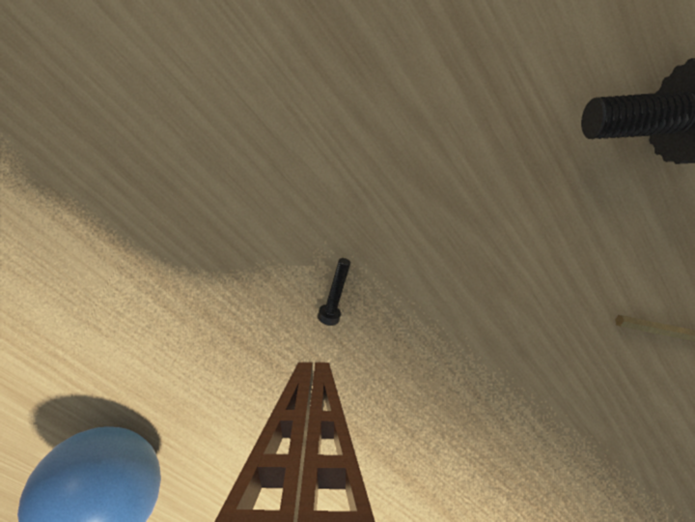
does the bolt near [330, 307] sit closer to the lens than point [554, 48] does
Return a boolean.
false
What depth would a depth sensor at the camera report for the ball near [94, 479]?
0.168 meters
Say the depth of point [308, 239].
0.151 meters
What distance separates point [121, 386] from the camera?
0.192 meters
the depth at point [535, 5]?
0.113 meters
